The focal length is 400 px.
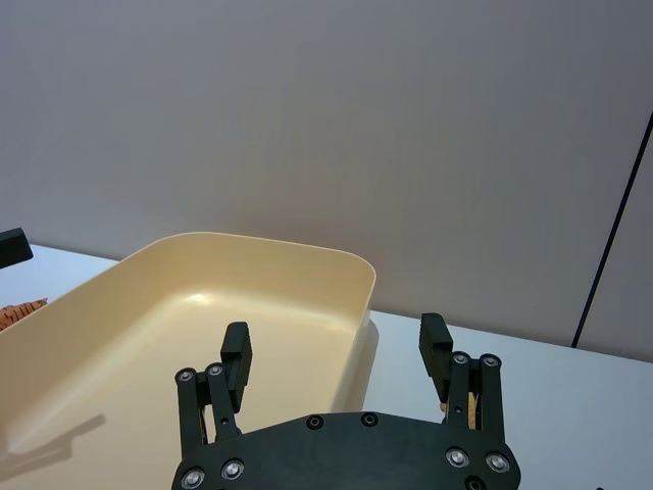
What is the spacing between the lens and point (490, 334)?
443mm

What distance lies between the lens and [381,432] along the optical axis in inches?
4.38

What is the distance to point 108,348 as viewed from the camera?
0.383 metres

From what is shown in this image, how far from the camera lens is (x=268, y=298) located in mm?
463

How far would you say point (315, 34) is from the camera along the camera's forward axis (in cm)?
37.8

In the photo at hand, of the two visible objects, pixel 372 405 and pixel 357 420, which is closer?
pixel 357 420

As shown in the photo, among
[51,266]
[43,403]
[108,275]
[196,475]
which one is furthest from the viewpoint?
[51,266]

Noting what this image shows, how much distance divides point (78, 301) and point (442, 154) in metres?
0.365

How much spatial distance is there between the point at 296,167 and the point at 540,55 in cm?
24.9

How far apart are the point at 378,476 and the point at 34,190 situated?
641 millimetres

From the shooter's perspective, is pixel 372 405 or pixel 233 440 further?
pixel 372 405

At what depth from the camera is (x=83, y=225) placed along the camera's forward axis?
55.8cm

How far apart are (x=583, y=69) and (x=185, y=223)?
44.9 cm

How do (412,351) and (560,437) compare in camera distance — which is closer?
(560,437)

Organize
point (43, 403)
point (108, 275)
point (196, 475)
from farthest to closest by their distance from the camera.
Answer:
1. point (108, 275)
2. point (43, 403)
3. point (196, 475)

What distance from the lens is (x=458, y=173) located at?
0.395 metres

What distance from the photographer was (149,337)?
41.0 centimetres

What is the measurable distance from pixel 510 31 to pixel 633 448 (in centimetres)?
35.8

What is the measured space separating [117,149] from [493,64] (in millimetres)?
430

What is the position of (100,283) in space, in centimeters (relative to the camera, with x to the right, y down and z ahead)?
(-21.6, 3.6, 37.7)

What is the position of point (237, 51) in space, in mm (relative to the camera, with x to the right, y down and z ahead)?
(-93, -196, 404)

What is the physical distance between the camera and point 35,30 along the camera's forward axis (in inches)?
17.86

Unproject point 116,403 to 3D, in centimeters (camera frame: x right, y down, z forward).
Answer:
(-18.0, 13.5, 33.7)
